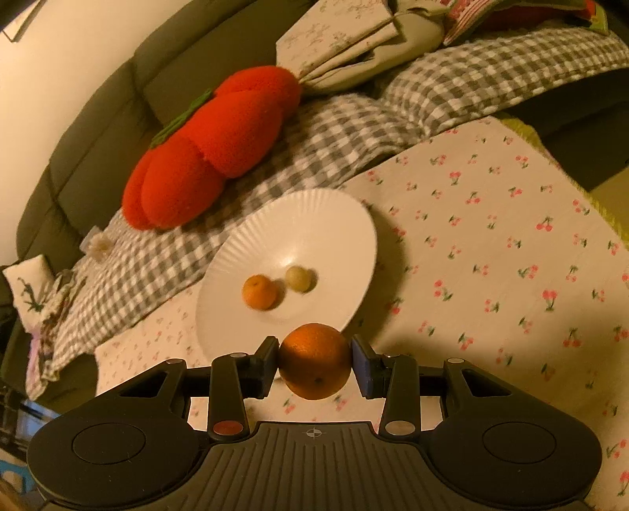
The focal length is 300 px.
> How wide does the hand have to open to take the yellow-green fruit near (298, 277)?
Somewhere near 2.7 centimetres.
> Tell which is farther away: the yellow-green fruit near (298, 277) or the orange fruit near (315, 353).
The yellow-green fruit.
> What's the range from the camera to the white plate?
That's 30.1 centimetres.
